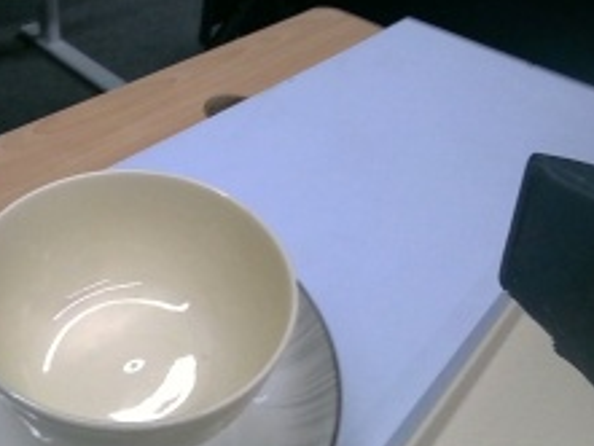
### Find which of the point at (114, 157) and the point at (364, 272) lies farther from the camera. Tell me briefly.
The point at (114, 157), by depth.

### I'd like to know which is nearer the camera: the point at (498, 208) or the point at (501, 84). Answer in a sentence.
The point at (498, 208) sits closer.

### Compare the point at (571, 288) with the point at (538, 124): which one is closer to the camera? Answer in a sentence.
That would be the point at (571, 288).

### Give me the depth of the point at (509, 20). (Unit: cm) Tell me briefly.
Approximately 84.9 cm.

